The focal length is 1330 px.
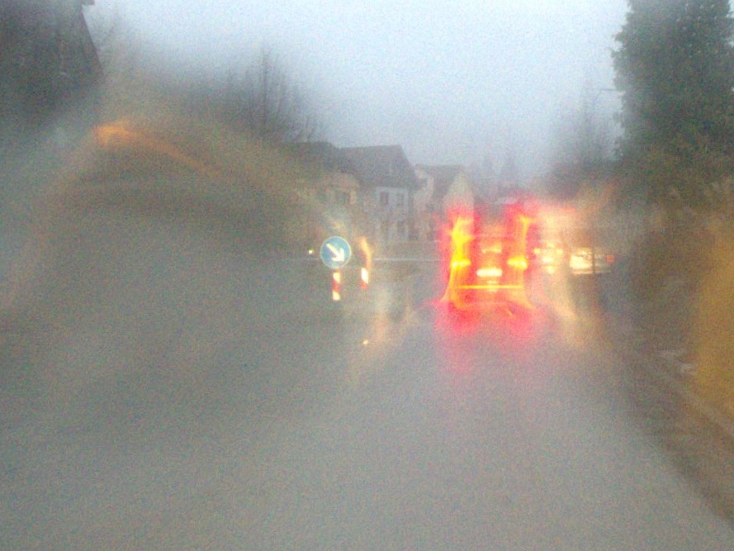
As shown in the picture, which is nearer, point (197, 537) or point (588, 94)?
point (197, 537)

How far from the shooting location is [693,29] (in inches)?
1442

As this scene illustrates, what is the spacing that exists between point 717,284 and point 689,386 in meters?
1.01

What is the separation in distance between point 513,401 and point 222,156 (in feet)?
121

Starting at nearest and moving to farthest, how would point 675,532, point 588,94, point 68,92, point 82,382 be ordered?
point 675,532, point 82,382, point 68,92, point 588,94

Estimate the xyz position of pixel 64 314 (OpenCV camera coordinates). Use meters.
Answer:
(-6.03, 0.73, 27.32)

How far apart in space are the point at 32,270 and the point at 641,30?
22557mm

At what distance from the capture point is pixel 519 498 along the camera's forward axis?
26.5 ft

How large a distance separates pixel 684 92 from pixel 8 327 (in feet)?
65.8

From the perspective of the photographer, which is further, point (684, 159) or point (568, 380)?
point (684, 159)

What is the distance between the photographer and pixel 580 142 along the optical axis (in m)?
39.9

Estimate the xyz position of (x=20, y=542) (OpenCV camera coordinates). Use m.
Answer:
(-1.84, 1.35, 7.31)

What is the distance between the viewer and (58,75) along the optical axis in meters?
27.6

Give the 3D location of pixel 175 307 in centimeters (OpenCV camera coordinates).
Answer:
(-482, 76, 3430)

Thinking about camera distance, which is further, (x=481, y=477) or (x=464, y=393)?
(x=464, y=393)

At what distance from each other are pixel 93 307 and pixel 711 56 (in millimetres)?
17899

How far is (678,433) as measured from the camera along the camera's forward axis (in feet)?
34.2

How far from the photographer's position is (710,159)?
33.3m

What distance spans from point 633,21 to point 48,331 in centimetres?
1988

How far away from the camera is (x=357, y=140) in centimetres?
2601

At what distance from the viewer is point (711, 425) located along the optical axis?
10.9 m

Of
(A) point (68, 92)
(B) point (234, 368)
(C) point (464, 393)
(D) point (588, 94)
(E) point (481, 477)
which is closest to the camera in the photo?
(E) point (481, 477)

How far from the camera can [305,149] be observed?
2602 centimetres
